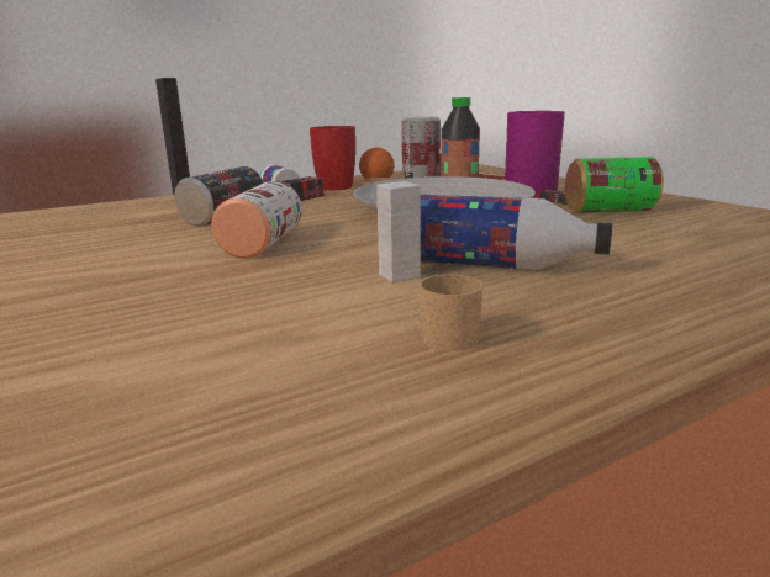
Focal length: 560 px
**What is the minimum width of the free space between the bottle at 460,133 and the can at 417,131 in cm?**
2.1

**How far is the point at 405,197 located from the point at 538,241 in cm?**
12.8

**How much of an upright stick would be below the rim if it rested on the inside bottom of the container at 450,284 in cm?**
4.0

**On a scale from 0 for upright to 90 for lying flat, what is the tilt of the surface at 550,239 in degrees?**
5

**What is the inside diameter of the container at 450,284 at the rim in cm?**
4.1

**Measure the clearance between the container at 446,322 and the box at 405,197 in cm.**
10.7

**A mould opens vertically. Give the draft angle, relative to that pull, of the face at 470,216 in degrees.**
38

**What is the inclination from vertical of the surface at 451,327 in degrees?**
3

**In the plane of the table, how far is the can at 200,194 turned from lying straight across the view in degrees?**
65

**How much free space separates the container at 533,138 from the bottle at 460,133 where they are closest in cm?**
4.5

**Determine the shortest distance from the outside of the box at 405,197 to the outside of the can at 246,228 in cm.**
13.1

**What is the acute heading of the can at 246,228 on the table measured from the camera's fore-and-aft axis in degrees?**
9

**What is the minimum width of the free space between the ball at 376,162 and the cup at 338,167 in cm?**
1.4

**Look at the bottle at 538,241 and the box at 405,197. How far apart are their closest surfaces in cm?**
0.5

